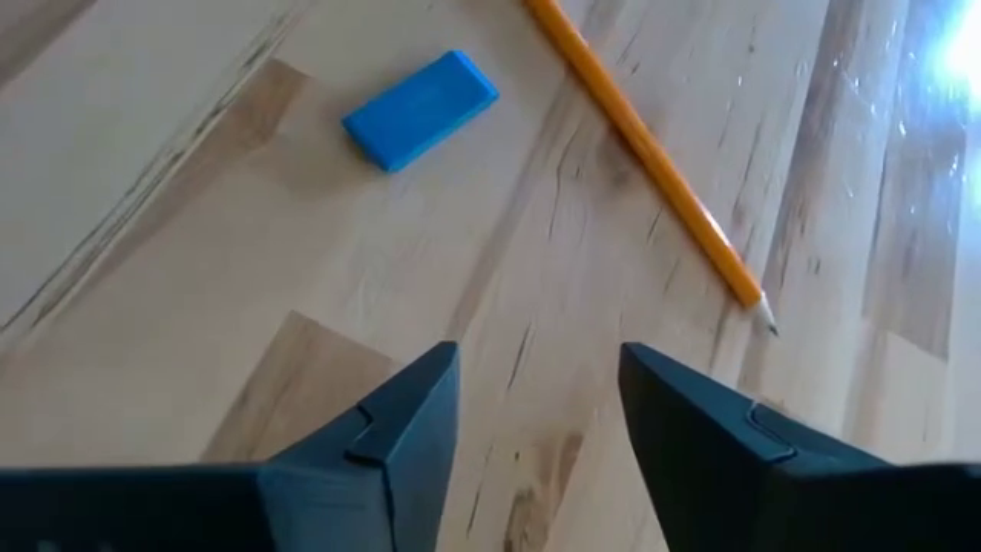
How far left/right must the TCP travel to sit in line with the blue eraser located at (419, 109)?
3 cm left
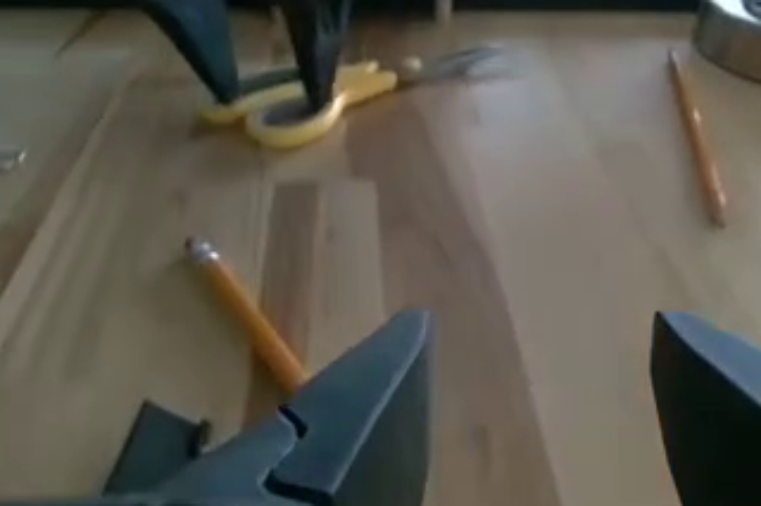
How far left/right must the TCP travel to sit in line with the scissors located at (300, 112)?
10 cm left
